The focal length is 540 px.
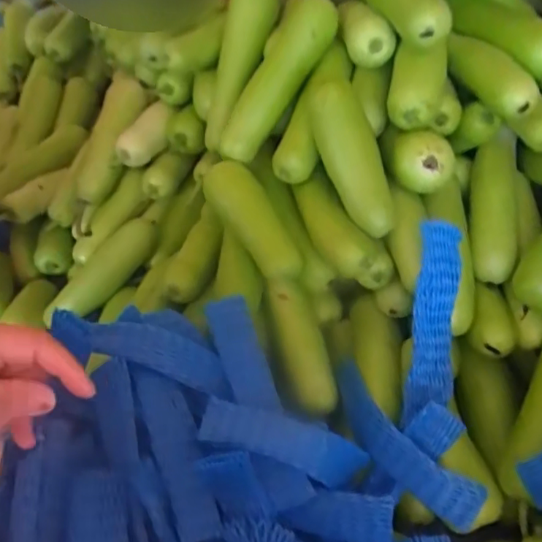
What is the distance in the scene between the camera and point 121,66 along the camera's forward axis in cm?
95.5

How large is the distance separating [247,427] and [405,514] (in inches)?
8.79

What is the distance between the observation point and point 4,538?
1.371 ft

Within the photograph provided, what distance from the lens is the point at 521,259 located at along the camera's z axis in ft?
2.151

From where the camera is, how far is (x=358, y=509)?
54.9 centimetres

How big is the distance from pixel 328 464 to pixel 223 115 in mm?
490

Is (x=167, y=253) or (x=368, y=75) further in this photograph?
(x=167, y=253)

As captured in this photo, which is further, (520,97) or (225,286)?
(225,286)

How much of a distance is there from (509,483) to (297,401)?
0.260 metres

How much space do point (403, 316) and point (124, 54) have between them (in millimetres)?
660

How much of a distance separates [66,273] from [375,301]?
0.508 metres

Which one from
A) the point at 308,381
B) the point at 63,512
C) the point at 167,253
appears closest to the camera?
the point at 63,512

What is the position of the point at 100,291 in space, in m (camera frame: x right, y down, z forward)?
(-0.278, 0.034, 0.888)

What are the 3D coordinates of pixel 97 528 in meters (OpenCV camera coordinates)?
(-0.146, 0.216, 0.457)

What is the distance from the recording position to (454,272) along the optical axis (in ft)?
1.998

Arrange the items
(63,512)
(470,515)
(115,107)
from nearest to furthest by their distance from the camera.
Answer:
(63,512), (470,515), (115,107)

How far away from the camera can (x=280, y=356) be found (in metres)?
0.734

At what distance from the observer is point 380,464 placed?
23.71 inches

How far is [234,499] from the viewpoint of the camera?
1.729 feet

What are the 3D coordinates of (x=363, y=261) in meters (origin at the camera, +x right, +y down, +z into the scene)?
(0.104, -0.010, 0.615)

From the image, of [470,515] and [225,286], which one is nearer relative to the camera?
[470,515]

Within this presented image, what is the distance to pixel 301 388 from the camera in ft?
2.309

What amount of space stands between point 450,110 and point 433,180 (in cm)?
12.0
